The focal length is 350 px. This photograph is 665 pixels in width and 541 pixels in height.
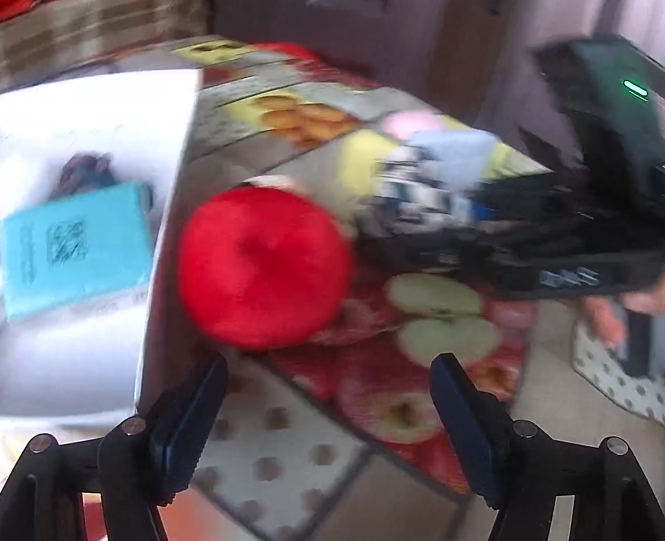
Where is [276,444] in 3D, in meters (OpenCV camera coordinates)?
(-0.020, 0.063, 0.115)

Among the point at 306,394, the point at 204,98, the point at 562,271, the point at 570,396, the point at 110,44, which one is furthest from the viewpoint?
the point at 110,44

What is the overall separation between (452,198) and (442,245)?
0.035 meters

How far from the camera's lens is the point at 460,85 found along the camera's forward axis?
1.574ft

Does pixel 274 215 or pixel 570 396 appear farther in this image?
pixel 570 396

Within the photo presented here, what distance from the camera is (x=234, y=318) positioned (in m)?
0.110

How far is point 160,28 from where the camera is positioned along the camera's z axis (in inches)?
19.93

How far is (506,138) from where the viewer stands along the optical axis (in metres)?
0.590

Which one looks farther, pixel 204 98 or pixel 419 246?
pixel 204 98

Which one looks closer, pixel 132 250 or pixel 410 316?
pixel 132 250

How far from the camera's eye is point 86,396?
0.349 feet

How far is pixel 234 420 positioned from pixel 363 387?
5.4 cm

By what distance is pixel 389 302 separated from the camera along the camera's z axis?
17.4cm

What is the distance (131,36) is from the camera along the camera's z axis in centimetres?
47.6

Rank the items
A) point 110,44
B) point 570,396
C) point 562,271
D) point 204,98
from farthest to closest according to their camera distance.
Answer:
point 110,44
point 204,98
point 570,396
point 562,271

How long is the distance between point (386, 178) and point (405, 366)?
0.087m

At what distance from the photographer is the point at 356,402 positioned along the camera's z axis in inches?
5.25

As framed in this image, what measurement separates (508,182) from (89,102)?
13.63 inches

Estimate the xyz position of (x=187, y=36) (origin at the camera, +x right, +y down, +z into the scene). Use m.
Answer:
(-0.310, -0.504, 0.577)

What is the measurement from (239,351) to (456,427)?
0.297ft

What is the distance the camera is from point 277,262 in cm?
11.7

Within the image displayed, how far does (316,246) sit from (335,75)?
0.395m

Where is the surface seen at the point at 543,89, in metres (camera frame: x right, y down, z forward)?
(0.390, -0.334, 0.492)
